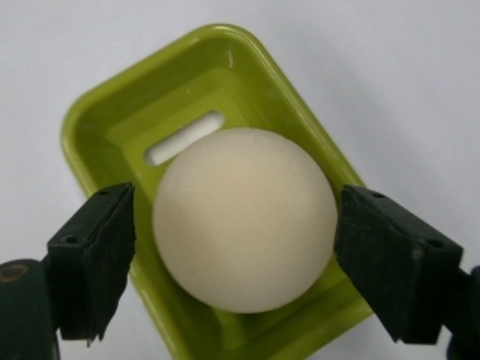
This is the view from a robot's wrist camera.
Ignore everything else; how wide is the cream ball at (245, 219)?
=> About 6.7 cm.
Give the depth of the green dish at (104, 128) relative to the camera.
=> About 14.6 cm.
Work out how far the cream ball at (245, 219) is from the green dish at (104, 128).
=> About 7.7 cm.
